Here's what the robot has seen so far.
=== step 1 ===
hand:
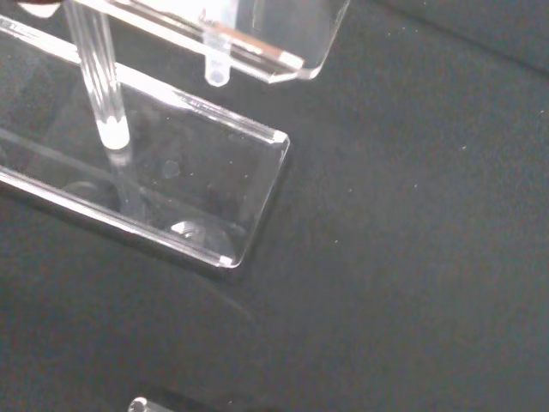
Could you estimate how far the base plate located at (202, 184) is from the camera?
roughly 32.7 centimetres
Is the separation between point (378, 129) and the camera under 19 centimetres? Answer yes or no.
no
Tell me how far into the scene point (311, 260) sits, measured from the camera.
roughly 32.3 centimetres
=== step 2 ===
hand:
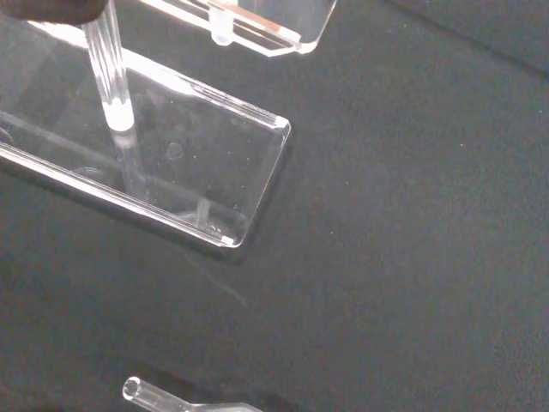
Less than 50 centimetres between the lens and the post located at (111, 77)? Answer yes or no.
yes
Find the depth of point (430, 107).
roughly 38.2 centimetres
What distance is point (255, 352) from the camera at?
roughly 30.1 centimetres
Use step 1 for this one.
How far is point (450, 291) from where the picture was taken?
roughly 33.3 centimetres
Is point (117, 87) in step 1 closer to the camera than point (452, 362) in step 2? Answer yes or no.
yes
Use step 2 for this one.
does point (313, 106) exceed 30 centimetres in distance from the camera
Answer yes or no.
yes
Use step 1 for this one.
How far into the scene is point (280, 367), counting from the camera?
roughly 29.8 centimetres
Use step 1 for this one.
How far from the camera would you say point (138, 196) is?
roughly 31.7 centimetres
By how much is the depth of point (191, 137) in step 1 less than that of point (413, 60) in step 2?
5.8 centimetres
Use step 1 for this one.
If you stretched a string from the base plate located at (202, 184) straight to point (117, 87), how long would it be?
roughly 8.0 centimetres
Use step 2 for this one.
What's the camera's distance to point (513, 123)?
roughly 39.1 centimetres
